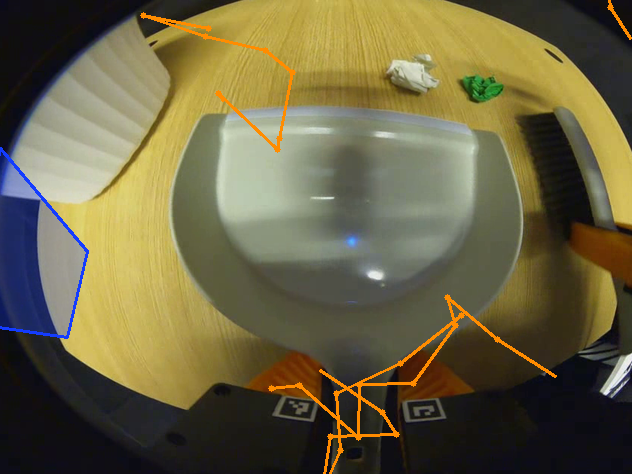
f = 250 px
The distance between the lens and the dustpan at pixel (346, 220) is 15 cm.
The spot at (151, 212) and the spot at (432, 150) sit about 22 cm from each other.
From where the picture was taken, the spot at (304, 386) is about 8 cm away.
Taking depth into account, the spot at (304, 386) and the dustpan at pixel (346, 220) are 11 cm apart.
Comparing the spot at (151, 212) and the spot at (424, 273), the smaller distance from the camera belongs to the spot at (424, 273).
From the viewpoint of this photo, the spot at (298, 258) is 15 cm away.
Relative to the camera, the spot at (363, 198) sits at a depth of 15 cm.
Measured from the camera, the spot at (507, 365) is 14 cm away.
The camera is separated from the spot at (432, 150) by 14 cm.
